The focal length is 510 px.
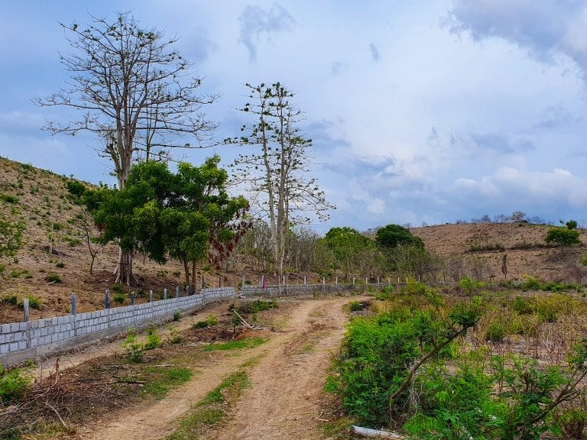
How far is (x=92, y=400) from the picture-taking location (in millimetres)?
7406

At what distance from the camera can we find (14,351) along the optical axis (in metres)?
10.2

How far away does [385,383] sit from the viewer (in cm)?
643

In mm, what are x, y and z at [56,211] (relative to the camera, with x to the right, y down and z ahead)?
(-17758, -654, 38347)

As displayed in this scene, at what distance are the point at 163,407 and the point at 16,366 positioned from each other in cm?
428

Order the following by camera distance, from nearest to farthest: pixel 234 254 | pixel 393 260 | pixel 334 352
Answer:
1. pixel 334 352
2. pixel 234 254
3. pixel 393 260

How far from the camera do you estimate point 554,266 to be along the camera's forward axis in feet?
184

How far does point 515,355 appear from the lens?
387 inches

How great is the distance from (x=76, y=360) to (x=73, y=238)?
2412cm

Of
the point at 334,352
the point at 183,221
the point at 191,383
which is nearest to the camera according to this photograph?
the point at 191,383

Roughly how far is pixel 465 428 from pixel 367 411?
1.62 m

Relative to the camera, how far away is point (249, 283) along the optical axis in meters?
38.4

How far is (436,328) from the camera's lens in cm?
585

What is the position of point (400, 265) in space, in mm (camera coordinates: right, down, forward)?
(10080, 4306, 47926)

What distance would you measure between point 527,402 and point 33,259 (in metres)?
24.9

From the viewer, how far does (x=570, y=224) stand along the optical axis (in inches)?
2941

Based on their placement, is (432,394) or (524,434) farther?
(432,394)

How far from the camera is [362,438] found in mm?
5531

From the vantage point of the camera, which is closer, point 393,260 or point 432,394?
point 432,394

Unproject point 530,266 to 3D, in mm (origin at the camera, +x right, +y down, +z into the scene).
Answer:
(27627, 5409, 59053)

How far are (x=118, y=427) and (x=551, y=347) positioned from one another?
737 cm

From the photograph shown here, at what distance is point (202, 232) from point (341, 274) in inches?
1324

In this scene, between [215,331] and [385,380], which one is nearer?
[385,380]
